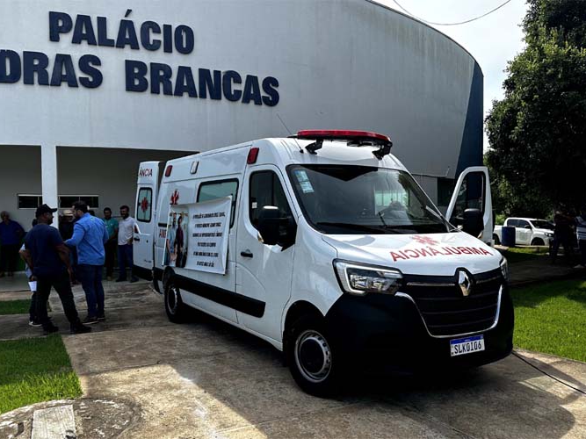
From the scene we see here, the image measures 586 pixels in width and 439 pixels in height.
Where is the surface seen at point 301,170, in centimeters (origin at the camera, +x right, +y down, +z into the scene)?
(9, -47, 470)

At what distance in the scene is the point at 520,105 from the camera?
11916mm

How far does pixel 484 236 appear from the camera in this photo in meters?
7.14

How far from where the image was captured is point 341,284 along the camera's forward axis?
12.5ft

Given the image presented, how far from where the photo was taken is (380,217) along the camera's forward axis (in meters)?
4.58

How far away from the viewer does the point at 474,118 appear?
20.8m

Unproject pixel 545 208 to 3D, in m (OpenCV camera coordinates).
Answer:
(19.40, -0.85, 37.22)

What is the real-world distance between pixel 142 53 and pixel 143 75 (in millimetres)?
525

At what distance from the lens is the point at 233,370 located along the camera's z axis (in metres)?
4.86

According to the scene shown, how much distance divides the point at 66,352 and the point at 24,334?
54.5 inches

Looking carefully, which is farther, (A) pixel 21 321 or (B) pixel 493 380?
(A) pixel 21 321

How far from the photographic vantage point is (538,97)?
10.2 m

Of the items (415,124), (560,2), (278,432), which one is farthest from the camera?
(415,124)

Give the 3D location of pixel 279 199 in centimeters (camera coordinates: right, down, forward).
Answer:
(-13, -19, 470)

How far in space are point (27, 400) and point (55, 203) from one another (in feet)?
25.2

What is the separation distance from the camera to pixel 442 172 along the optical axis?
18198 millimetres

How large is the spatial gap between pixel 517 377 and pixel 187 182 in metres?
4.65

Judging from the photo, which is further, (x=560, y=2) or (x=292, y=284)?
(x=560, y=2)

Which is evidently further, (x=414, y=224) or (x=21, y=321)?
(x=21, y=321)

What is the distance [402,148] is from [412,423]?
13222 millimetres

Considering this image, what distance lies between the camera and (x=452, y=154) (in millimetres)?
18949

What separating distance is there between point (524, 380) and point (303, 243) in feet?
8.29

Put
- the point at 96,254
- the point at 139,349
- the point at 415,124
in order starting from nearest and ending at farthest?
the point at 139,349
the point at 96,254
the point at 415,124
